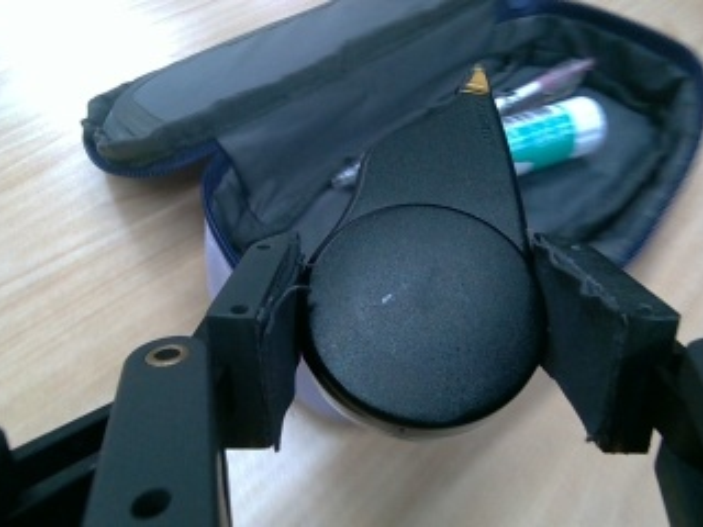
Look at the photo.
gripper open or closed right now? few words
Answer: Closed on an object
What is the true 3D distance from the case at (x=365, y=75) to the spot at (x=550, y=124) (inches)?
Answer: 3.0
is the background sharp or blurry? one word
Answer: Blurry
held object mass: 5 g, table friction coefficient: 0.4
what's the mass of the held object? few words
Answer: 5 g
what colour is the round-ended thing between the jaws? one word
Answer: Black
